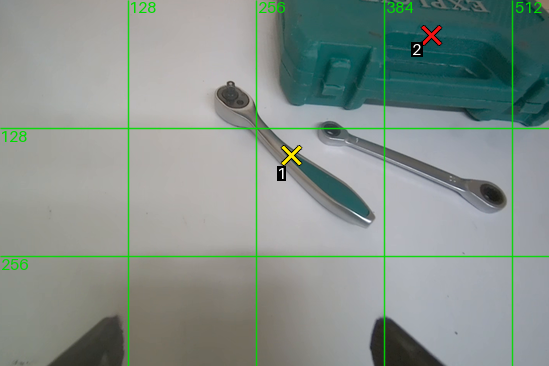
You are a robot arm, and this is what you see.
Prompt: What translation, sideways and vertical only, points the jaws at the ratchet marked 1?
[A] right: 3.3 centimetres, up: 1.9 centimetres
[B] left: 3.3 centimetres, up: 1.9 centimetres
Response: A

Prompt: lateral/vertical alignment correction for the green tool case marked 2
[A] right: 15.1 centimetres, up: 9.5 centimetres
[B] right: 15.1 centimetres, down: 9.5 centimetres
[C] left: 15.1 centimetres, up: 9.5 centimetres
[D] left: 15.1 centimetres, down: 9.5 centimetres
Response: A

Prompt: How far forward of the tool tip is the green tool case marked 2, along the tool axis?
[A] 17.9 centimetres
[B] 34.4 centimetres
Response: A

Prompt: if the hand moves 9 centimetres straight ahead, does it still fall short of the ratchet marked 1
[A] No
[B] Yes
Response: B

